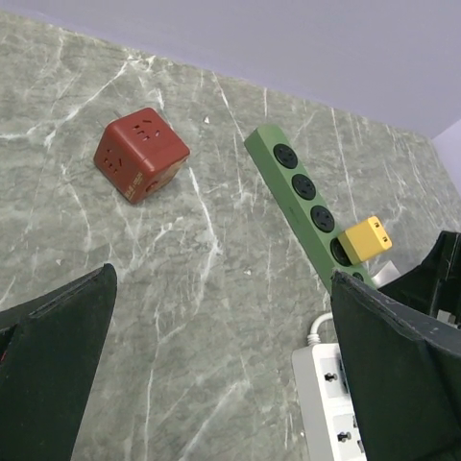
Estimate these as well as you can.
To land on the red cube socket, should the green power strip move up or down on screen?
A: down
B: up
B
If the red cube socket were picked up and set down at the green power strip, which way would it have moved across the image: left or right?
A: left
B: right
B
